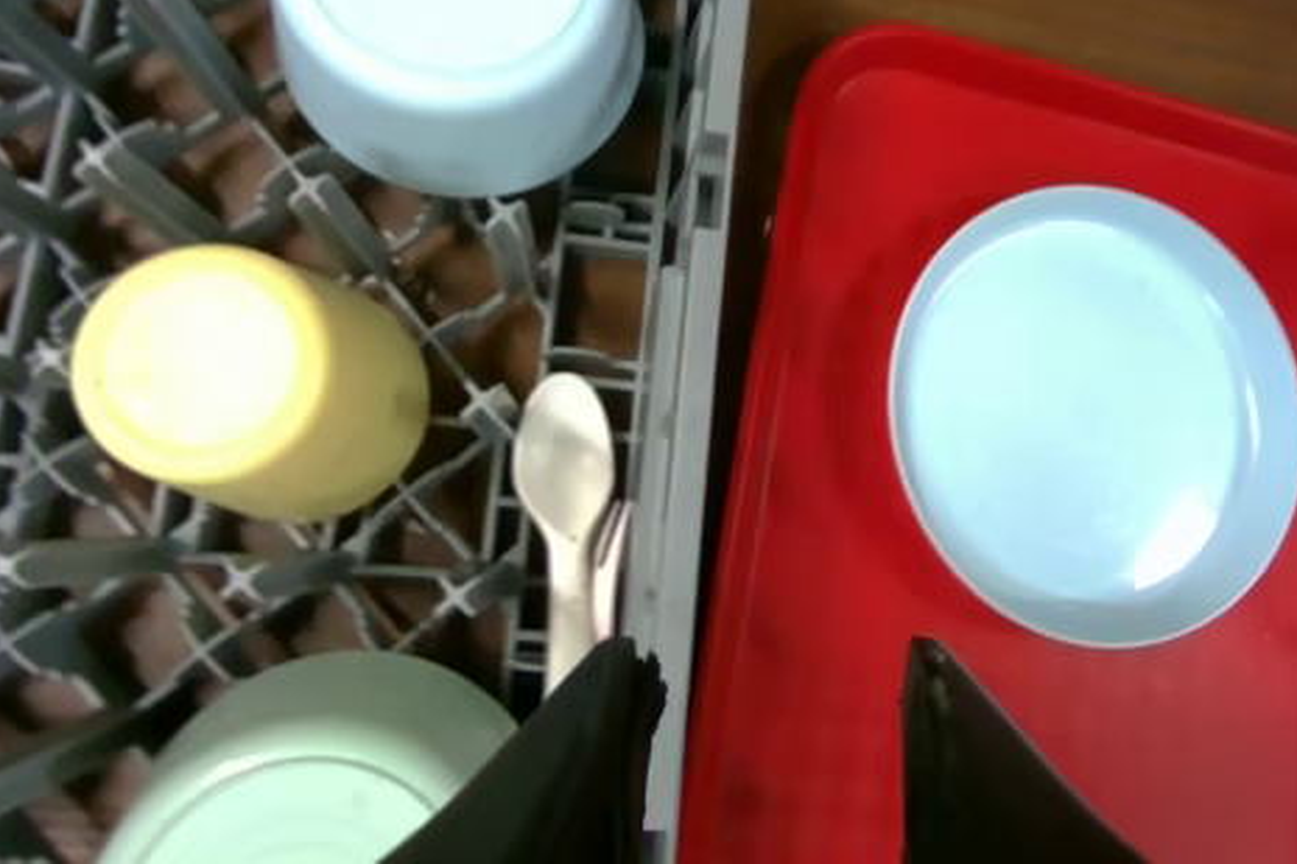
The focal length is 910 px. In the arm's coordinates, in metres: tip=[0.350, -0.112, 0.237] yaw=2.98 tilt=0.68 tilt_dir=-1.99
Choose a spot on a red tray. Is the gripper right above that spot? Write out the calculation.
Red tray: pixel (1228, 733)
Where the gripper would land: (659, 597)
Error right in the picture ≈ 0.242 m
Error up in the picture ≈ -0.061 m
Picture right, in the arm's axes = (cos(yaw), sin(yaw)) = (cos(2.98), sin(2.98)) = (-0.987, 0.161)
Picture up, in the arm's axes = (-sin(yaw), cos(yaw)) = (-0.161, -0.987)
Move = error right × picture right + error up × picture up = 0.242 × (-0.987, 0.161) + (-0.061) × (-0.161, -0.987) = (-0.229, 0.099) m
Goal = tip + move = (0.350, -0.112) + (-0.229, 0.099) = (0.121, -0.013) m
Distance to move = √((-0.229)² + 0.099²) = 0.249 m
Lined up (within 0.02 m)? 0.249 ≥ 0.02, so no
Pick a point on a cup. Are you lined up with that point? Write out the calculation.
Cup: pixel (457, 12)
Where the gripper would land: (659, 597)
Error right in the picture ≈ -0.063 m
Error up in the picture ≈ 0.162 m
Picture right, in the arm's axes = (cos(yaw), sin(yaw)) = (cos(2.98), sin(2.98)) = (-0.987, 0.161)
Picture up, in the arm's axes = (-sin(yaw), cos(yaw)) = (-0.161, -0.987)
Move = error right × picture right + error up × picture up = -0.063 × (-0.987, 0.161) + 0.162 × (-0.161, -0.987) = (0.036, -0.170) m
Goal = tip + move = (0.350, -0.112) + (0.036, -0.170) = (0.386, -0.282) m
Distance to move = √(0.036² + (-0.170)²) = 0.174 m
Lined up (within 0.02 m)? 0.174 ≥ 0.02, so no
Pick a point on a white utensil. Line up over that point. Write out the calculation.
White utensil: pixel (563, 462)
Where the gripper would land: (659, 597)
Error right in the picture ≈ -0.028 m
Error up in the picture ≈ 0.040 m
Picture right, in the arm's axes = (cos(yaw), sin(yaw)) = (cos(2.98), sin(2.98)) = (-0.987, 0.161)
Picture up, in the arm's axes = (-sin(yaw), cos(yaw)) = (-0.161, -0.987)
Move = error right × picture right + error up × picture up = -0.028 × (-0.987, 0.161) + 0.040 × (-0.161, -0.987) = (0.021, -0.044) m
Goal = tip + move = (0.350, -0.112) + (0.021, -0.044) = (0.371, -0.156) m
Distance to move = √(0.021² + (-0.044)²) = 0.049 m
Lined up before the move (within 0.02 m)? 0.049 ≥ 0.02, so no
